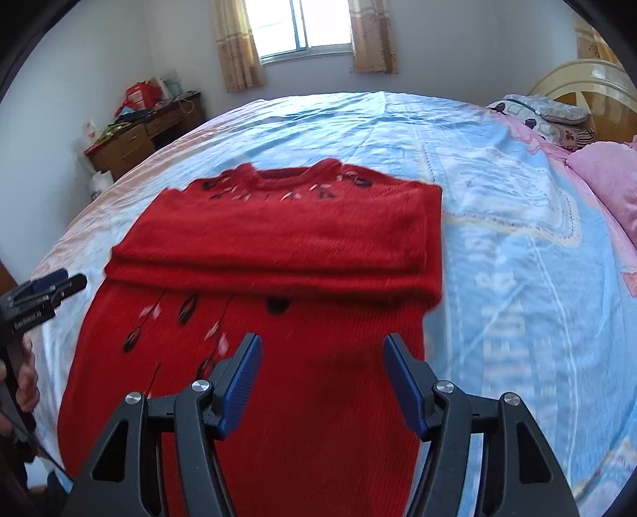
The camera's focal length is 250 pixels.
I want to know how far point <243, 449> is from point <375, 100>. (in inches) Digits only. 41.9
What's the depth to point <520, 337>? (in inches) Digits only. 5.2
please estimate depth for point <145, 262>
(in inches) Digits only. 8.6
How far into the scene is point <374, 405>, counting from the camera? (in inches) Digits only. 4.7
